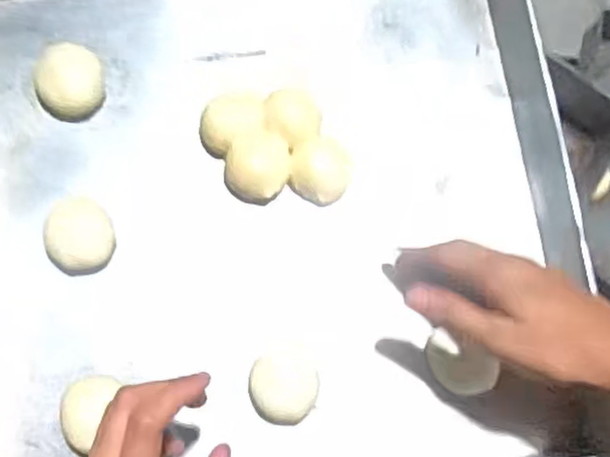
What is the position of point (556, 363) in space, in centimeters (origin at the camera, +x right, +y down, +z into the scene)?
(15.3, 8.3, 41.3)

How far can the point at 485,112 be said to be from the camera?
59.6 centimetres

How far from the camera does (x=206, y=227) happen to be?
0.57 metres

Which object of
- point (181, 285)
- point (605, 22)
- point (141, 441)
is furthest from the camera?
point (605, 22)

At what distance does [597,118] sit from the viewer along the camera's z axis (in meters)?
0.60

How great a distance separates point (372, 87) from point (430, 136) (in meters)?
0.07

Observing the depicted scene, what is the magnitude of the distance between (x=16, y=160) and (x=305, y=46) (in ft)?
0.85

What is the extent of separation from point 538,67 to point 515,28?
0.149ft

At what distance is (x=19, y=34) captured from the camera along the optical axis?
57.1 cm

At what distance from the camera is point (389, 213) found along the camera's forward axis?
1.918ft

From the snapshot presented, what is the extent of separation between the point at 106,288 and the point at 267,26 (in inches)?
10.25

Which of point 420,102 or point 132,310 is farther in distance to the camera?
point 420,102

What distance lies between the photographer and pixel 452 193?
1.921 ft

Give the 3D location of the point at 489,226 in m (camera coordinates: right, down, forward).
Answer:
(0.153, 0.001, 0.574)

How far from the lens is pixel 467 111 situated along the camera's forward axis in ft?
1.96

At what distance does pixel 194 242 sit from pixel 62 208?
0.352ft

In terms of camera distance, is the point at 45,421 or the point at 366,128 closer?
the point at 45,421

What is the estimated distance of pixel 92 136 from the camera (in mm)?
567

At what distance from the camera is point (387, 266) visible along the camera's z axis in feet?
1.88

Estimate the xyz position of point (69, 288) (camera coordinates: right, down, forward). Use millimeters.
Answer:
(-187, 48, 534)

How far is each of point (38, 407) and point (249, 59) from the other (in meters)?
0.33

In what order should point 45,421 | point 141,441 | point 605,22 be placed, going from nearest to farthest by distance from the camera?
point 141,441, point 45,421, point 605,22
